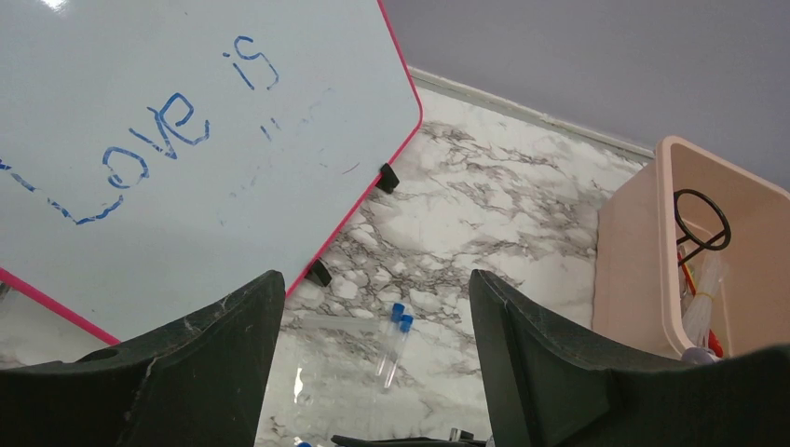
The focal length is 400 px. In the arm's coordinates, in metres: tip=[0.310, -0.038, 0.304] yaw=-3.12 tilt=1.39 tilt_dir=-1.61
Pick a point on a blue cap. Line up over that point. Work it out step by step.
Blue cap: at (399, 307)
Spot straight below the gripper: (306, 387)
Gap right in the picture ≈ 0.092 m
Gap up in the picture ≈ 0.083 m
Picture right, in the arm's axes = (cos(yaw), sin(yaw)) = (cos(-3.12), sin(-3.12)) = (-1.000, -0.022)
Picture up, in the arm's axes = (-sin(yaw), cos(yaw)) = (0.022, -1.000)
Move = gap right × picture right + gap up × picture up = 0.092 × (-1.000, -0.022) + 0.083 × (0.022, -1.000) = (-0.090, -0.085) m
Target = tip + move = (0.310, -0.038) + (-0.090, -0.085) = (0.220, -0.123) m
Length of the move = √((-0.090)² + (-0.085)²) = 0.124 m
Lined up before the move (within 0.02 m)? 0.124 ≥ 0.02, so no
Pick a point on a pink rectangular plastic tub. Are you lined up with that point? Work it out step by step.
Pink rectangular plastic tub: at (637, 293)
Spot straight below the gripper: (306, 387)
Gap right in the picture ≈ 0.339 m
Gap up in the picture ≈ 0.092 m
Picture right, in the arm's axes = (cos(yaw), sin(yaw)) = (cos(-3.12), sin(-3.12)) = (-1.000, -0.022)
Picture up, in the arm's axes = (-sin(yaw), cos(yaw)) = (0.022, -1.000)
Move = gap right × picture right + gap up × picture up = 0.339 × (-1.000, -0.022) + 0.092 × (0.022, -1.000) = (-0.337, -0.099) m
Target = tip + move = (0.310, -0.038) + (-0.337, -0.099) = (-0.027, -0.137) m
Length of the move = √((-0.337)² + (-0.099)²) = 0.351 m
Lined up (within 0.02 m)? 0.351 ≥ 0.02, so no
